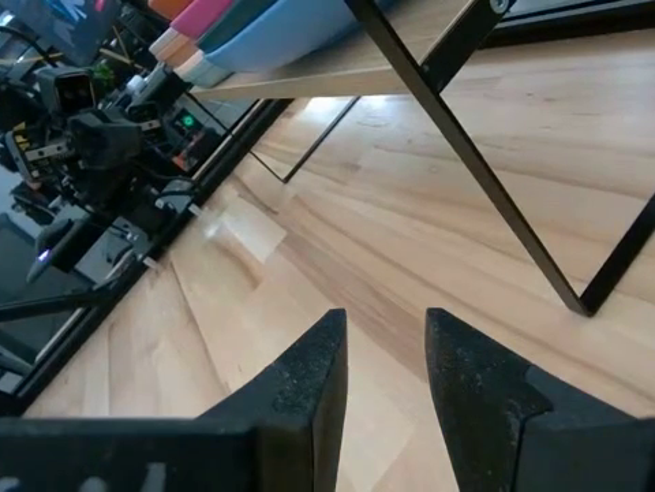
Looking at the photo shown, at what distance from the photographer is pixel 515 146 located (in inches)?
12.07

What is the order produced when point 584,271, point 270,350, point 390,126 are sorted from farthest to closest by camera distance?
point 390,126 → point 270,350 → point 584,271

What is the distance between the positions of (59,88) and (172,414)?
0.394 meters

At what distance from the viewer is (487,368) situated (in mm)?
73

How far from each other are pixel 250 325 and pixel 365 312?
0.452 feet

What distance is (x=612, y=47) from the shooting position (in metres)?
0.300

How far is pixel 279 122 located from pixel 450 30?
2.043 feet

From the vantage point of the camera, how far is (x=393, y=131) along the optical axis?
44.2 cm

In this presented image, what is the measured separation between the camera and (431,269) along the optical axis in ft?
0.949

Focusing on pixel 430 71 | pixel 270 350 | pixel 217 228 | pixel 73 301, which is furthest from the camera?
pixel 73 301

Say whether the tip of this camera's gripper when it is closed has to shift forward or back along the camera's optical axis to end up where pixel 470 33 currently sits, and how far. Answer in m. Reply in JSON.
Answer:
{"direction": "forward", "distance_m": 0.027}

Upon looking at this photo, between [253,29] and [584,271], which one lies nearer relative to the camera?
[253,29]

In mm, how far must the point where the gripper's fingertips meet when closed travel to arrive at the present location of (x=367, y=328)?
193

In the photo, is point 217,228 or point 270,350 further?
point 217,228

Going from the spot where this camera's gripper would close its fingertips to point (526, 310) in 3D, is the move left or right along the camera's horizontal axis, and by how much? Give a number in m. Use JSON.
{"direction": "right", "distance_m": 0.087}

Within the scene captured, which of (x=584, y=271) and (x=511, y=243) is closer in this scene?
(x=584, y=271)

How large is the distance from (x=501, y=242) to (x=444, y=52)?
157mm

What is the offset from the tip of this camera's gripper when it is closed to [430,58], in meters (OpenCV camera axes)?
(0.015, -0.076, 0.024)

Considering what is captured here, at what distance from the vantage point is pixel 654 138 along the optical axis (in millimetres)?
233

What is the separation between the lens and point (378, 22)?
0.401 feet

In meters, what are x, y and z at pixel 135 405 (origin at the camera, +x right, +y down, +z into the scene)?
(-0.195, 0.163, 0.461)

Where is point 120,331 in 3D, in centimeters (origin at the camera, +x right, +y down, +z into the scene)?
(-28.8, 11.9, 63.3)

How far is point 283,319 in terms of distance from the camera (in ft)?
1.227

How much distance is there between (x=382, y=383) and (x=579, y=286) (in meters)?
0.120

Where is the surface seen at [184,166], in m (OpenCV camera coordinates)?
(-0.236, -0.133, 0.751)

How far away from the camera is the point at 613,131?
0.838 feet

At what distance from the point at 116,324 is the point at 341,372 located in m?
0.658
